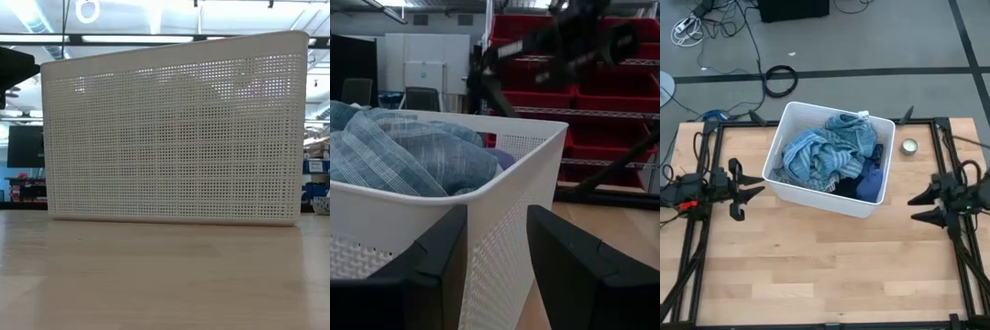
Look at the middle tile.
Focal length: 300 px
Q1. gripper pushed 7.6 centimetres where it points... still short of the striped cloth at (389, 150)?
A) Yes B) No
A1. A

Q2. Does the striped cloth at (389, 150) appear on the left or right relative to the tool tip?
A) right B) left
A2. B

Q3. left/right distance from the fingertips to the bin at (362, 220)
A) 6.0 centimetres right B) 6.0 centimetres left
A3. B

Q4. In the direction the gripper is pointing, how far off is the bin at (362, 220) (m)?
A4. 0.019 metres

